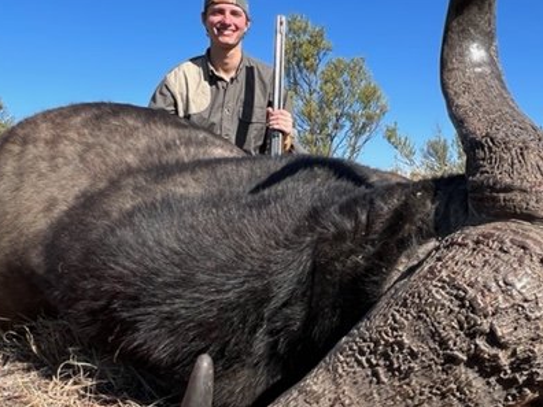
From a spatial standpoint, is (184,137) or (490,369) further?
(184,137)

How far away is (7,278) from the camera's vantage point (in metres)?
3.83

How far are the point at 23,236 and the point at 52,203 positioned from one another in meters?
0.22

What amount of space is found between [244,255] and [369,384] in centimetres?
95

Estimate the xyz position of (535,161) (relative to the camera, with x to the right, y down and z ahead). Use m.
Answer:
(0.69, -0.11, 1.83)

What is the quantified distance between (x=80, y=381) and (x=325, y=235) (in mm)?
1391

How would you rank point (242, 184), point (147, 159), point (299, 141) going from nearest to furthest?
1. point (242, 184)
2. point (147, 159)
3. point (299, 141)

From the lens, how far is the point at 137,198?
10.6ft

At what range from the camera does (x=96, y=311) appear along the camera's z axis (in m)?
2.89

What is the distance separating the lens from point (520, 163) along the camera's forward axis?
185 cm

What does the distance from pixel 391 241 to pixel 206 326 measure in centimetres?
78

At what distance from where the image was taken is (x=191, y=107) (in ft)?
21.8

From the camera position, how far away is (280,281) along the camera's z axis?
2489mm

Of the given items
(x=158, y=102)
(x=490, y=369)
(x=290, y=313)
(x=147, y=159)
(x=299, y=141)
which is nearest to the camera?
(x=490, y=369)

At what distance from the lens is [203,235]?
9.15ft

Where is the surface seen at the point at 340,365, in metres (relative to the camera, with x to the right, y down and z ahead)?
(0.18, 0.42, 1.84)

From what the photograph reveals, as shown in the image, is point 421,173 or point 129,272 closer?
point 129,272

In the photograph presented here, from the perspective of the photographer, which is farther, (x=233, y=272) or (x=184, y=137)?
(x=184, y=137)

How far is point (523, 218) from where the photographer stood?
1.80 metres

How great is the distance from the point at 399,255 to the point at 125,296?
1142mm

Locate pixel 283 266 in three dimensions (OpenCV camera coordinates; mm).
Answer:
(41, 221, 2514)

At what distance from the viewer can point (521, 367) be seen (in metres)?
1.66

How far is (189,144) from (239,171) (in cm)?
75
